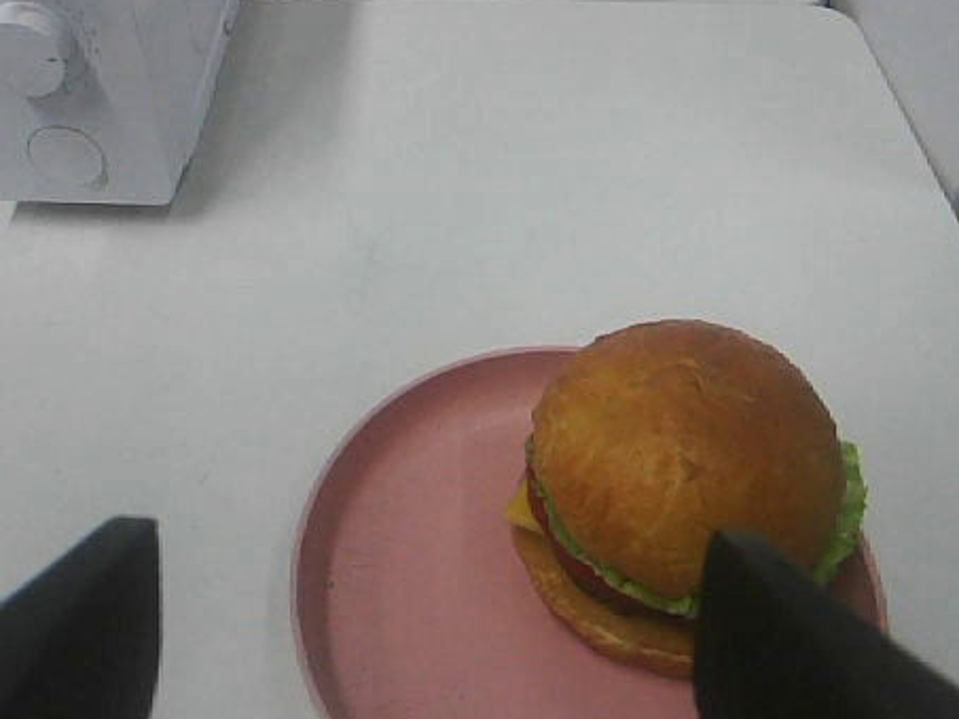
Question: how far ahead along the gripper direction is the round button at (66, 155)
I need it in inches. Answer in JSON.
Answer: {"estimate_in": 15.8}

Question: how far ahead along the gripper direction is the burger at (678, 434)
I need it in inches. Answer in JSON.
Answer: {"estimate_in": 7.4}

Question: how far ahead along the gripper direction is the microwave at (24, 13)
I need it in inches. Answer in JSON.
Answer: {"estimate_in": 14.2}

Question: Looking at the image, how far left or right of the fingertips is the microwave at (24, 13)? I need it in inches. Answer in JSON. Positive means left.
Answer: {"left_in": 6.5}

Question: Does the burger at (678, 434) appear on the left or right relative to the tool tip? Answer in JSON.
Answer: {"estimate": "right"}

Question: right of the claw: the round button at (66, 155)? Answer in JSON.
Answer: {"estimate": false}

